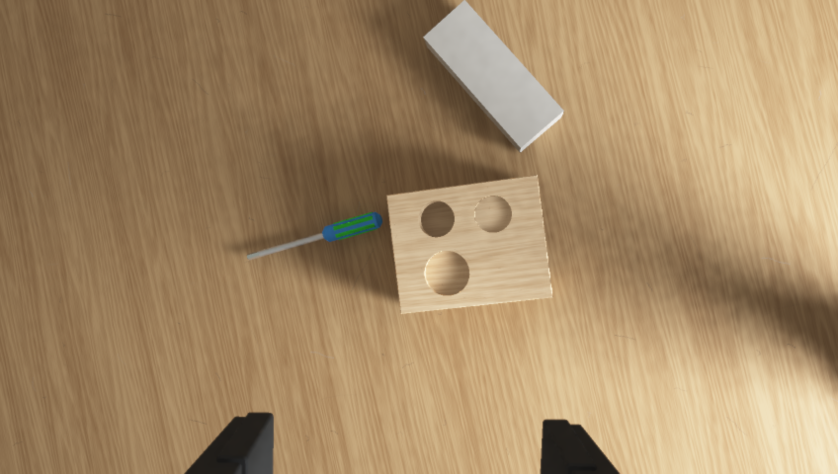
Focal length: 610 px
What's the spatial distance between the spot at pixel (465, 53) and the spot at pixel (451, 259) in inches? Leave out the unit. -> 5.7
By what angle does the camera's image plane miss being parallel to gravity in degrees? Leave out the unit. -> 82
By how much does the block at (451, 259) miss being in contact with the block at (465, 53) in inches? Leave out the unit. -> 0.9
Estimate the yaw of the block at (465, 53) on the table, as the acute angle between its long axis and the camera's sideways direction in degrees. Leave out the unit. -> 50
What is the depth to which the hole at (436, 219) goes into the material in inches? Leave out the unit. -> 0.5
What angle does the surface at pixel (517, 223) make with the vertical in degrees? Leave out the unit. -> 89
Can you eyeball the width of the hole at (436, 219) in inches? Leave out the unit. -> 1.0
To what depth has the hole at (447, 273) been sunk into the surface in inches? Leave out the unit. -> 0.2
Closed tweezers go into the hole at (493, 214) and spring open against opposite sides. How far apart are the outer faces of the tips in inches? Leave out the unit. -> 1.0
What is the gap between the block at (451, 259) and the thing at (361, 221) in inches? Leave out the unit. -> 0.5
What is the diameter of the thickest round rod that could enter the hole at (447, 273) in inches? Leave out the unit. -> 1.2
